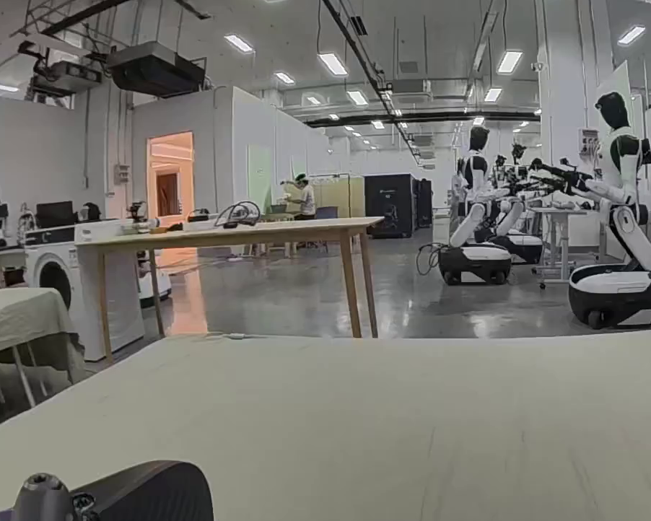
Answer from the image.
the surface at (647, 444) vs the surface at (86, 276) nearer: the surface at (647, 444)
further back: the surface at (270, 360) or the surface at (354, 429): the surface at (270, 360)
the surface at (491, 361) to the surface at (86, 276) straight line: 235.9 centimeters
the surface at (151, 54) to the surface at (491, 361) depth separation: 475.1 centimeters
